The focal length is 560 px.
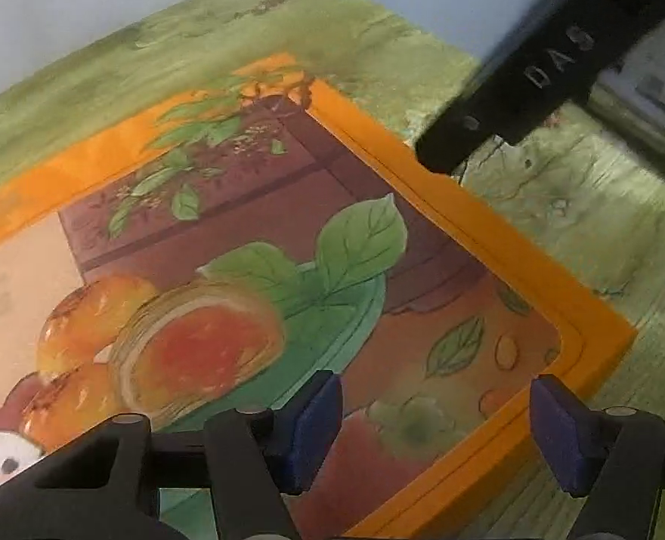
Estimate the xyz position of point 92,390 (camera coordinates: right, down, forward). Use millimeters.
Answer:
(-93, 46, 201)

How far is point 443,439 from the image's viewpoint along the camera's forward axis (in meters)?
0.175

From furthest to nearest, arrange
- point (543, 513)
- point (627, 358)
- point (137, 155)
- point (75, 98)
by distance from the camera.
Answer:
point (75, 98)
point (137, 155)
point (627, 358)
point (543, 513)

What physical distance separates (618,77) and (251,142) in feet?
2.575

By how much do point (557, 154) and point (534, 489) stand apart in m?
0.212

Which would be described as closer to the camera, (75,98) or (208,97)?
(208,97)

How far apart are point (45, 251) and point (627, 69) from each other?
0.876 meters

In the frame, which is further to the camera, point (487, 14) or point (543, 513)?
point (487, 14)

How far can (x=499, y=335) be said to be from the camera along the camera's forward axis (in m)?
0.194

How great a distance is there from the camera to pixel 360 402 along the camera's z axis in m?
0.187

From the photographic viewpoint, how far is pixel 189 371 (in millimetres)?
202

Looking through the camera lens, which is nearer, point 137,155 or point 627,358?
point 627,358

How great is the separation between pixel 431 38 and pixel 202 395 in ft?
1.120

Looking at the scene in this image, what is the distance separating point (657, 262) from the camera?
10.92 inches

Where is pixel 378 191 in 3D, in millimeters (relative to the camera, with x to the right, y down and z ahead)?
(20, -34, 243)

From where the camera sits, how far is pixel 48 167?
0.274 m

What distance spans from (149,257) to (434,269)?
0.120 metres

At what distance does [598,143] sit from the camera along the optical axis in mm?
337

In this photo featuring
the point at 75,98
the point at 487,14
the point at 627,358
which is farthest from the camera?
the point at 487,14

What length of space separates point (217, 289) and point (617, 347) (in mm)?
153

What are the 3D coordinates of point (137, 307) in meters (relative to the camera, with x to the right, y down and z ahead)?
(-0.080, 0.015, 0.221)

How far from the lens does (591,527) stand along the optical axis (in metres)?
0.062

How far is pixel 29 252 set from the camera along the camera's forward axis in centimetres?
24.2
